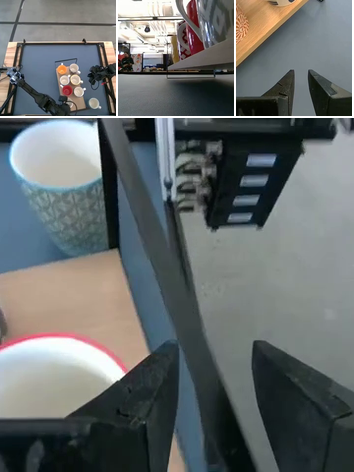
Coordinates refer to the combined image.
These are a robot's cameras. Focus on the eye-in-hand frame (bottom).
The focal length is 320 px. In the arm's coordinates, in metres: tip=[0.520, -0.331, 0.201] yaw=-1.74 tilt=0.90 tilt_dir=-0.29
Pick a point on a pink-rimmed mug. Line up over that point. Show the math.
Pink-rimmed mug: pixel (28, 379)
Spot straight below the gripper: (212, 361)
Gap right in the image ≈ -0.075 m
Gap up in the image ≈ 0.002 m
Image right, in the arm's axes = (cos(yaw), sin(yaw)) = (cos(-1.74), sin(-1.74)) = (-0.168, -0.986)
Image up, in the arm's axes = (-sin(yaw), cos(yaw)) = (0.986, -0.168)
Move = gap right · image right + gap up · image up = -0.075 · (-0.168, -0.986) + 0.002 · (0.986, -0.168) = (0.015, 0.074) m
Target = tip + move = (0.520, -0.331) + (0.015, 0.074) = (0.535, -0.257) m
Length of the move = √(0.015² + 0.074²) = 0.076 m
Lined up before the move (within 0.02 m)? 0.076 ≥ 0.02, so no
